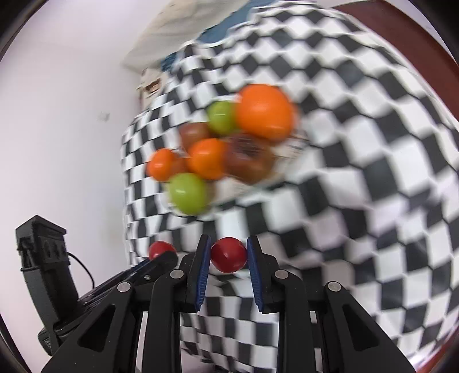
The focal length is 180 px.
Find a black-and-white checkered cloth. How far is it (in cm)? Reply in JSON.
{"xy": [364, 213], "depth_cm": 13.2}
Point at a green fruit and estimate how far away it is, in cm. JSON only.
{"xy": [187, 188], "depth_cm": 23.3}
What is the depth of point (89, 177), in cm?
91.0
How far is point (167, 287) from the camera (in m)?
0.066
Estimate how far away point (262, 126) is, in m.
0.193
